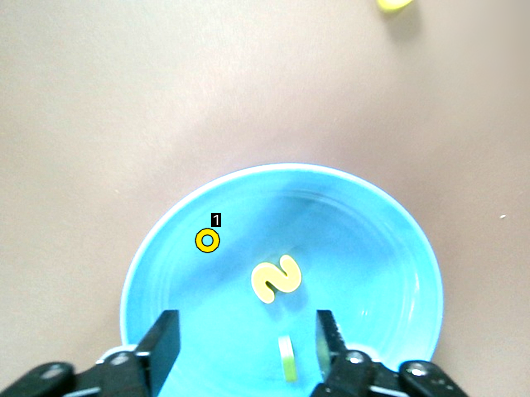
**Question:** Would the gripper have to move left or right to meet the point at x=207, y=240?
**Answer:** left

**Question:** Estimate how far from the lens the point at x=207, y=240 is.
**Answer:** approximately 19.8 cm

